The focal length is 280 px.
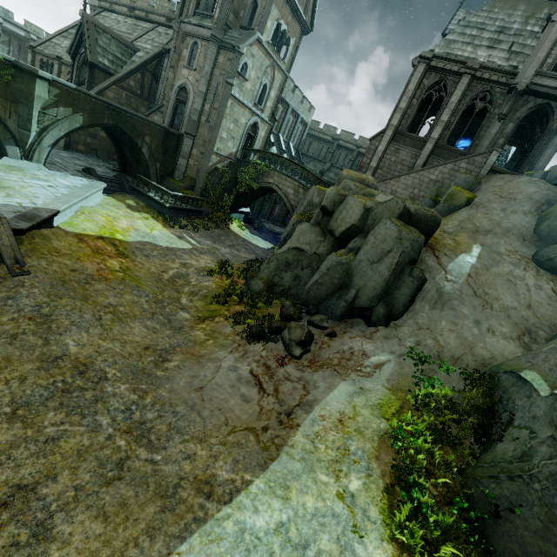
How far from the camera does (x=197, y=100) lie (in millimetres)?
22875

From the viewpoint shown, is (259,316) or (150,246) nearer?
(259,316)

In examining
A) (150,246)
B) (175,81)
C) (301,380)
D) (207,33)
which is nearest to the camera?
(301,380)

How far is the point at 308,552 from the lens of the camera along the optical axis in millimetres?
4926

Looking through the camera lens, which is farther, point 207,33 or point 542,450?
point 207,33

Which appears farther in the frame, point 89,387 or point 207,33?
point 207,33

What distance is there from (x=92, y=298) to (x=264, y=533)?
333 inches

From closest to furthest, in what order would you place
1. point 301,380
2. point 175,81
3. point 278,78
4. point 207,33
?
point 301,380 → point 207,33 → point 175,81 → point 278,78

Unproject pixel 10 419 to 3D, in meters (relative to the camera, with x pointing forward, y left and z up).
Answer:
(5.32, 5.11, -2.70)

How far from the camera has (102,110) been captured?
17656 mm

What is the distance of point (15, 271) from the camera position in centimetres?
868

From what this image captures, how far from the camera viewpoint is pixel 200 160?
2445 centimetres

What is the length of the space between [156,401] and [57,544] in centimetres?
329

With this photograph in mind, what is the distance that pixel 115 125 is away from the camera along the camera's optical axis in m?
18.7

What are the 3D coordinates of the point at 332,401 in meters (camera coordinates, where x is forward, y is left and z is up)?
(7.71, -1.51, -3.41)

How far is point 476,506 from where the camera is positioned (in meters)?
5.75

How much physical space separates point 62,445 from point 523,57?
31579 millimetres

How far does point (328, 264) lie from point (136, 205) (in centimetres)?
1589

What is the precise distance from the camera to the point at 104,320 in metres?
8.86

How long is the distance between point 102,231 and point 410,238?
14.4m

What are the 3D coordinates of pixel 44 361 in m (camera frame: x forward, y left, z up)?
(6.55, 5.50, -1.96)

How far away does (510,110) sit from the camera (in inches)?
778

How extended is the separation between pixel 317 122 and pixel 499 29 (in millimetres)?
26239
